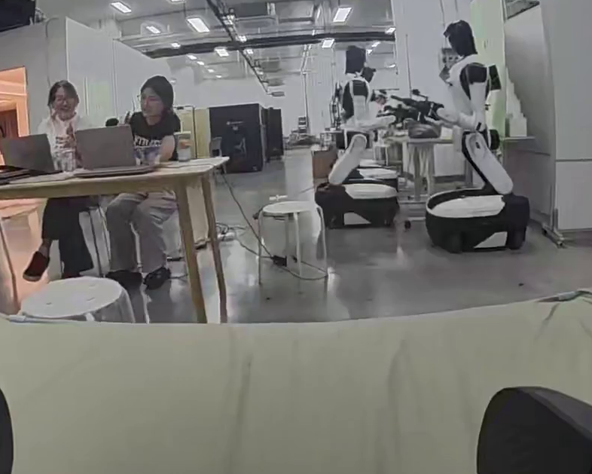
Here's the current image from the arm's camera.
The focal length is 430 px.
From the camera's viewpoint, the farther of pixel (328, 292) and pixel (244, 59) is pixel (244, 59).
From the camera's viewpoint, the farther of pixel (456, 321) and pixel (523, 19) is pixel (523, 19).
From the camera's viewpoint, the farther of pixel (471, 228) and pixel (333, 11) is pixel (333, 11).
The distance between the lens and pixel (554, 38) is eight feet.
